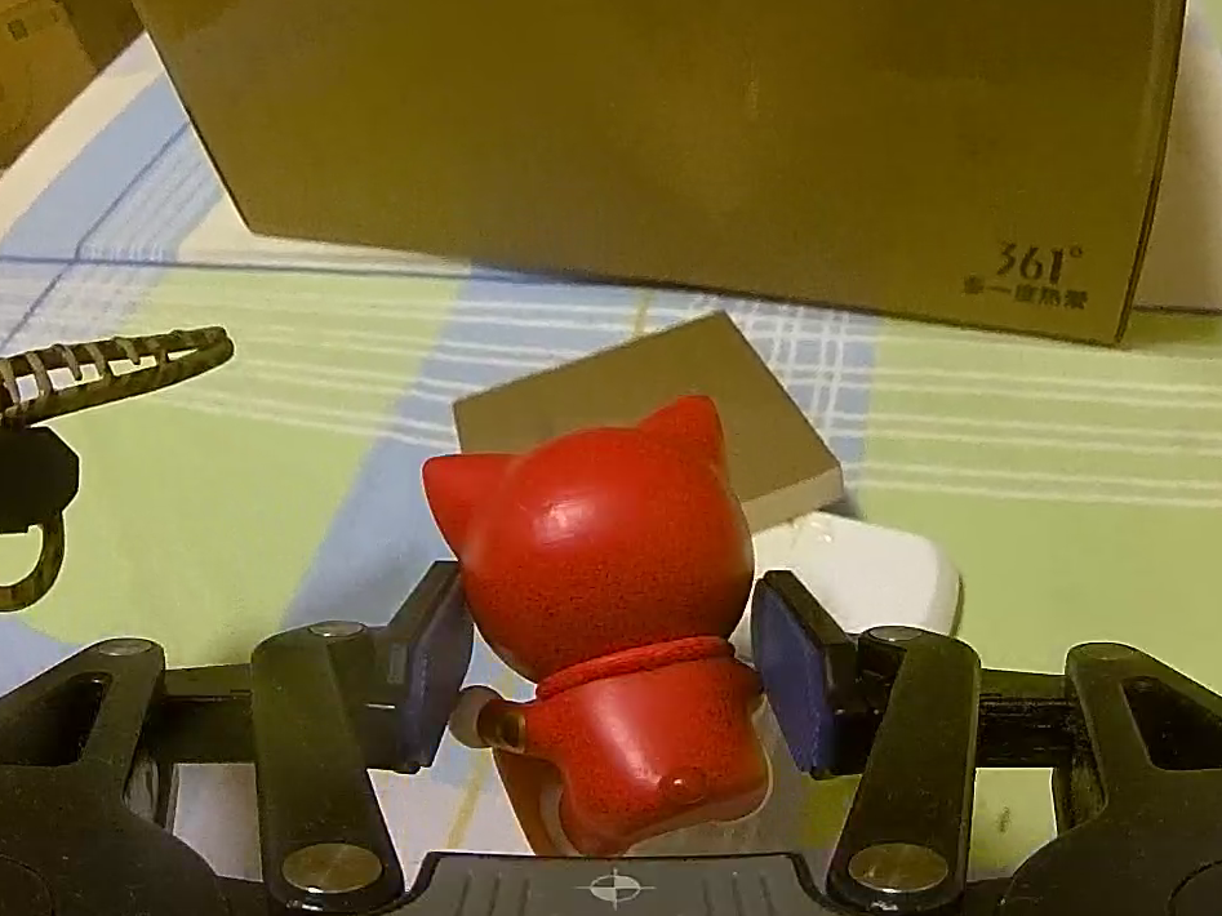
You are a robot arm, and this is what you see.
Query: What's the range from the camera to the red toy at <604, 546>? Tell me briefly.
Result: Seen from the camera, the red toy at <604, 546> lies at a depth of 120 millimeters.
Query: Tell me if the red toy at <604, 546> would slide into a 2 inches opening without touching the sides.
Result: yep
